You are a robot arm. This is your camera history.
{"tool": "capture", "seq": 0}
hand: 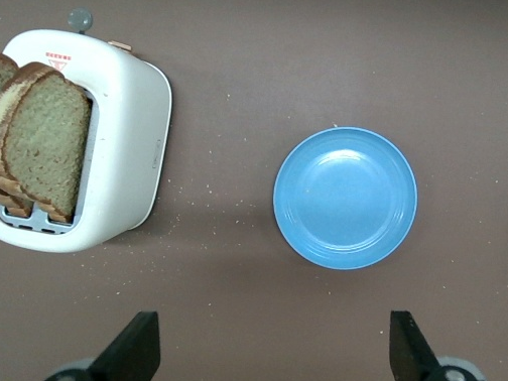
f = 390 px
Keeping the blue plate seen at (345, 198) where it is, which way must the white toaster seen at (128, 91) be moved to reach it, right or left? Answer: Right
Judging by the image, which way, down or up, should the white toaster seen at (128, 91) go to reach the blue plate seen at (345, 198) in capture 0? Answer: Down
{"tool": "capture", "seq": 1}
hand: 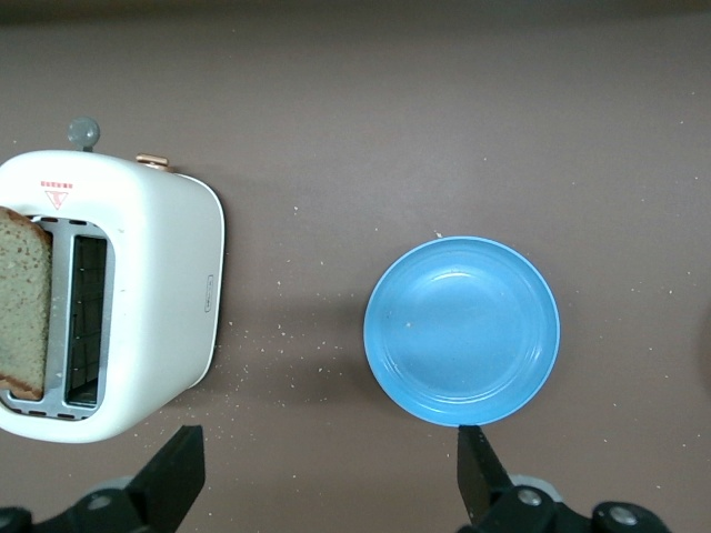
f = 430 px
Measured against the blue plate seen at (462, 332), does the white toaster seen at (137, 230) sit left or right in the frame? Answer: Left
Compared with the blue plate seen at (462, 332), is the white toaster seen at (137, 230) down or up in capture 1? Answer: Up
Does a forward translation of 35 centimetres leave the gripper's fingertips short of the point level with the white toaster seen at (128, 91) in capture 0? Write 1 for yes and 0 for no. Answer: 0
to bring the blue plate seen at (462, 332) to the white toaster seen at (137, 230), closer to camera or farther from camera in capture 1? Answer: Closer
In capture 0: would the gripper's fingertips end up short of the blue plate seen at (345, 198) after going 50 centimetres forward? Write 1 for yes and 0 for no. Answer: 0
